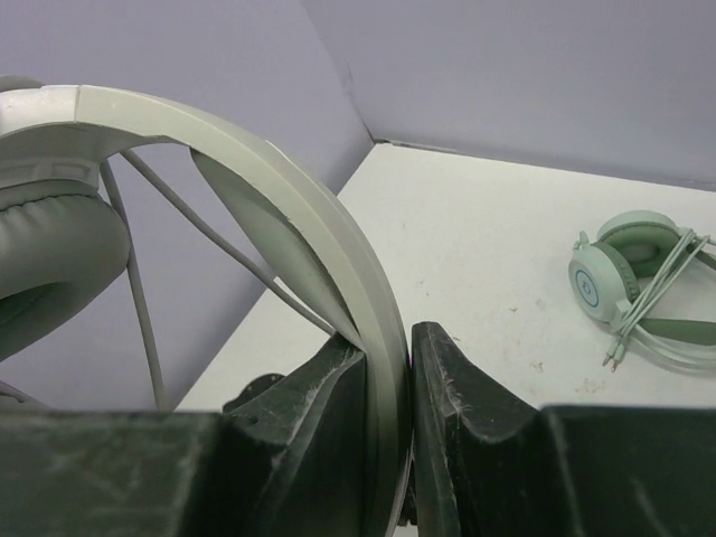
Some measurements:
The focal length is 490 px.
<question>The spot at (528, 184) farther than the spot at (487, 368) by?</question>
<answer>163 millimeters</answer>
<question>What depth does the camera see the spot at (481, 142) at?</question>
<answer>882 millimeters</answer>
<question>Which lies at the greater depth: the spot at (87, 252) or the spot at (276, 398)?</question>
<answer>The spot at (87, 252)</answer>
<question>Which of the spot at (614, 63) and the spot at (350, 297) is at the front, depth-wise?</question>
<answer>The spot at (350, 297)</answer>
<question>How much is the distance from the spot at (350, 297) to the spot at (528, 184)?</question>
<answer>779 millimeters</answer>
